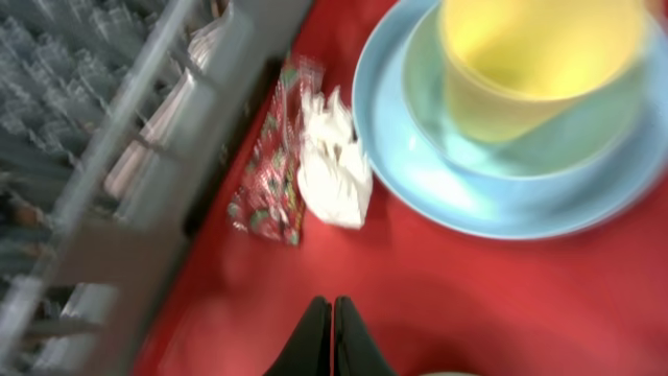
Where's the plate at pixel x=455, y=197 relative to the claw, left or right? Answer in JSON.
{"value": "right"}
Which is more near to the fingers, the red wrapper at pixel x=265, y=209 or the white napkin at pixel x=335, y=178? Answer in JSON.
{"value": "white napkin"}
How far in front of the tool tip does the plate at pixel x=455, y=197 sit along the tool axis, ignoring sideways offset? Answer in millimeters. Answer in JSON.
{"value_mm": 120}
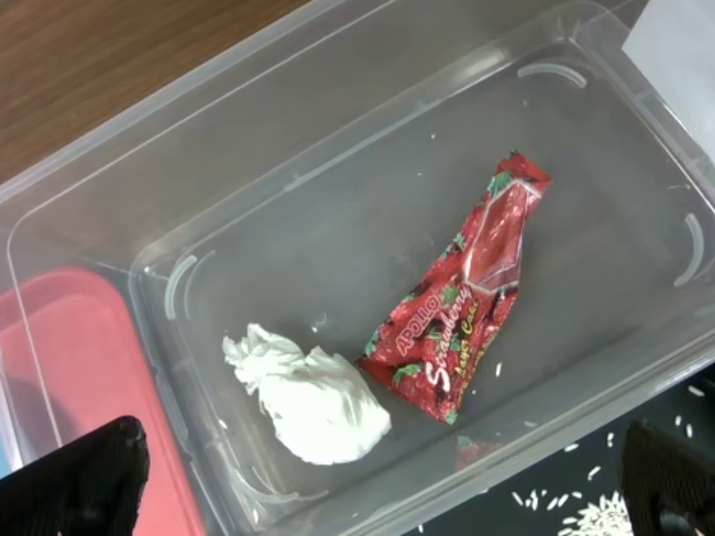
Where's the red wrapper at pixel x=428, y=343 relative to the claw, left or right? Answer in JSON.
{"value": "right"}
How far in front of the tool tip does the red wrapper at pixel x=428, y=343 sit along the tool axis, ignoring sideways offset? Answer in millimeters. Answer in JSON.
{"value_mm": 134}
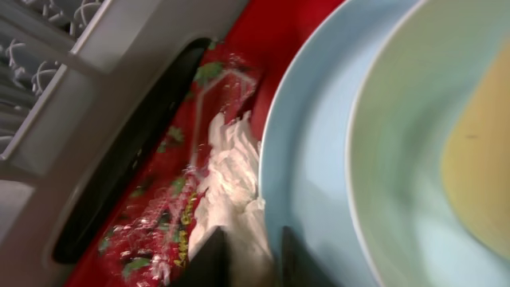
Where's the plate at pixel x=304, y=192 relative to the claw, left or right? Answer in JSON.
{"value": "right"}
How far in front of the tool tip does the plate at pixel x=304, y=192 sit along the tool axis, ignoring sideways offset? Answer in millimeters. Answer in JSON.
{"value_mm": 19}
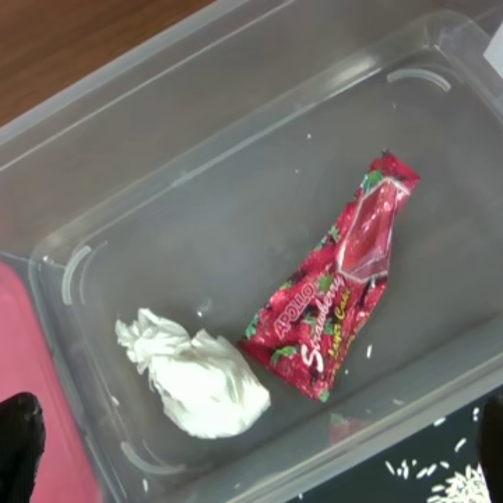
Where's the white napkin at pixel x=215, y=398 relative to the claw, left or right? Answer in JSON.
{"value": "left"}
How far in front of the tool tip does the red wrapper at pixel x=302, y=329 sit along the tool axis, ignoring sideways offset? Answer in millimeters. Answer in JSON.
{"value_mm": 131}
